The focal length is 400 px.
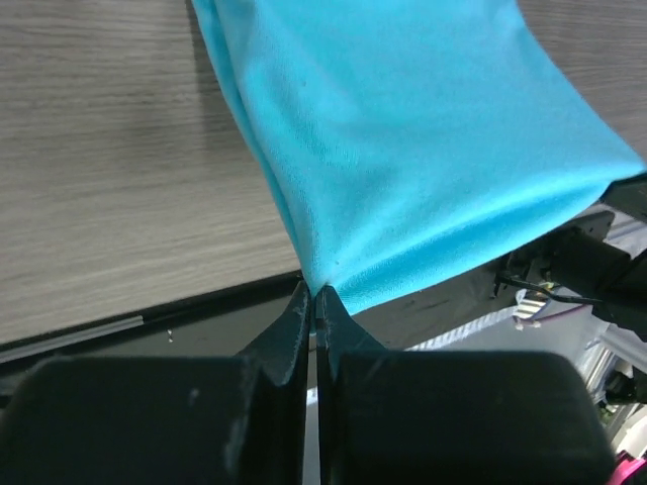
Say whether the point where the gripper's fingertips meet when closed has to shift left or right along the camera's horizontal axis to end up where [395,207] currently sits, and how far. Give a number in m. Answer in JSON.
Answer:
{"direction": "right", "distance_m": 0.031}

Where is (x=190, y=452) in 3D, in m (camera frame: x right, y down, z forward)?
(-0.010, 0.015, 0.029)

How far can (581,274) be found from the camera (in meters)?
0.405

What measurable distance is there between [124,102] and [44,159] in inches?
1.67

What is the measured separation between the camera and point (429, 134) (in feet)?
0.582

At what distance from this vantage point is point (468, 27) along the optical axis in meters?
0.218

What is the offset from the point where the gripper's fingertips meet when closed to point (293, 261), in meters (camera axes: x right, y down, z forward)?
(-0.018, -0.007, 0.122)

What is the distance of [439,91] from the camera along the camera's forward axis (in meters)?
0.194

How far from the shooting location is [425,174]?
0.165 meters

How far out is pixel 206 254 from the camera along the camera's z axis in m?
0.235

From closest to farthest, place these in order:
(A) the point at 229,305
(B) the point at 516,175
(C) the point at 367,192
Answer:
1. (C) the point at 367,192
2. (B) the point at 516,175
3. (A) the point at 229,305

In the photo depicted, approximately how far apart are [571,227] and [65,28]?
1.555 feet

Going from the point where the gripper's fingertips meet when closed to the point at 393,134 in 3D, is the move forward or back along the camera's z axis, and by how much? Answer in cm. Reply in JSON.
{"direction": "forward", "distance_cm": 2.2}

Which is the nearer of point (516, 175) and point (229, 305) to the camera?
point (516, 175)

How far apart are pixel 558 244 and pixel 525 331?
0.154 meters

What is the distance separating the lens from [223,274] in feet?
0.814

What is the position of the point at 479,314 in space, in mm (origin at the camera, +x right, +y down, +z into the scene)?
(172, 78, 439)

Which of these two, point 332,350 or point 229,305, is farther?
point 229,305

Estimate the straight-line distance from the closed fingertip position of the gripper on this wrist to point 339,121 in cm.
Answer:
7.1

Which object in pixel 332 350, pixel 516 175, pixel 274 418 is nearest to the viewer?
pixel 274 418

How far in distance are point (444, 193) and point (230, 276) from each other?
5.73 inches

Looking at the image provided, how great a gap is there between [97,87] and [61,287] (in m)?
0.102

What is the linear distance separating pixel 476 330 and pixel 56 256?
0.412 metres

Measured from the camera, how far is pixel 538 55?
22.8cm

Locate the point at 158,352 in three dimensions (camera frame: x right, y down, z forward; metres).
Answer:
(-0.104, 0.067, 0.248)

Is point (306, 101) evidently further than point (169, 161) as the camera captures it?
No

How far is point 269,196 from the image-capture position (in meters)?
0.239
